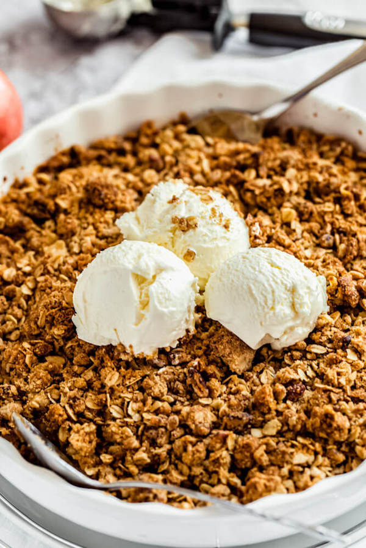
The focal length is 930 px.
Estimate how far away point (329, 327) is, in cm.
39.4
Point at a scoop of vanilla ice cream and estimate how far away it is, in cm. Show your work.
Location: (188, 226)
Edges: (122, 215), (248, 245)
Apparent span = √((248 - 122)² + (245 - 215)²) = 130 px
Real span ≈ 5.8 cm
Depth = focal length × real span / apparent span = 930 × 5.8 / 130 = 41.5 cm
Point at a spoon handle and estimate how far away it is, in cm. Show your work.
Location: (236, 509)
Edges: (101, 485), (346, 540)
Apparent span = √((346 - 101)² + (540 - 485)²) = 251 px
Real span ≈ 8.9 cm
Depth = focal length × real span / apparent span = 930 × 8.9 / 251 = 33.0 cm
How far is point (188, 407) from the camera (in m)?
0.375
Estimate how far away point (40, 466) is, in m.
0.368
